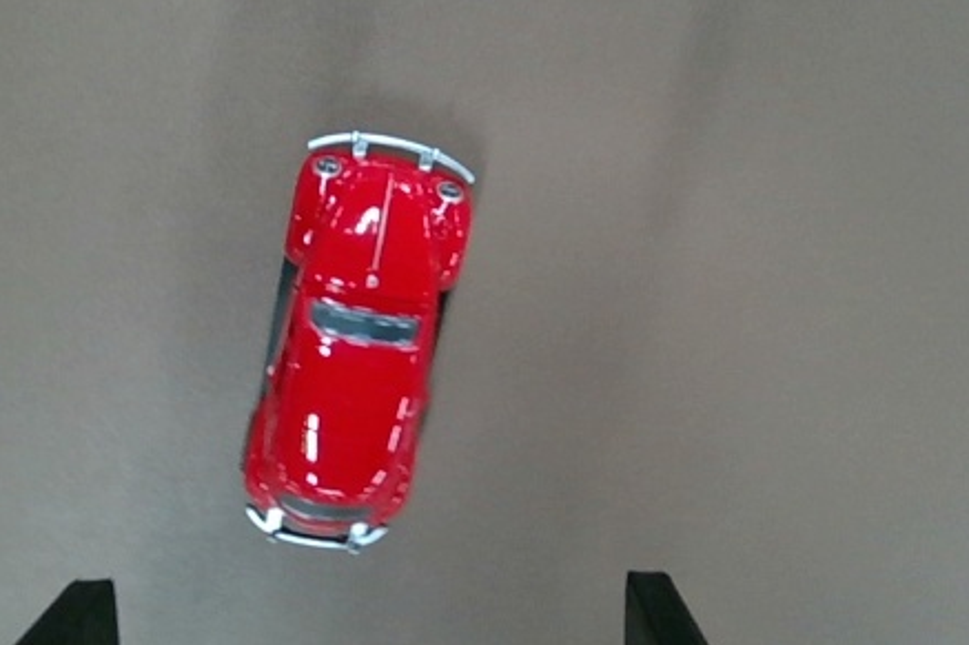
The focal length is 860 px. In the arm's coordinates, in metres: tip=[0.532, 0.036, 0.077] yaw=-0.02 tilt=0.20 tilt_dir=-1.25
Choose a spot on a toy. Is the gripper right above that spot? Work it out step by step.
Toy: at (358, 371)
Where the gripper would land: (374, 452)
Gap right in the picture ≈ -0.003 m
Gap up in the picture ≈ 0.023 m
Picture right, in the arm's axes = (cos(yaw), sin(yaw)) = (cos(-0.02), sin(-0.02)) = (1.000, -0.020)
Picture up, in the arm's axes = (-sin(yaw), cos(yaw)) = (0.020, 1.000)
Move = gap right × picture right + gap up × picture up = -0.003 × (1.000, -0.020) + 0.023 × (0.020, 1.000) = (-0.003, 0.023) m
New position = tip + move = (0.532, 0.036) + (-0.003, 0.023) = (0.529, 0.059) m
Length of the move = √((-0.003)² + 0.023²) = 0.023 m
Lined up (within 0.02 m)? 0.023 ≥ 0.02, so no
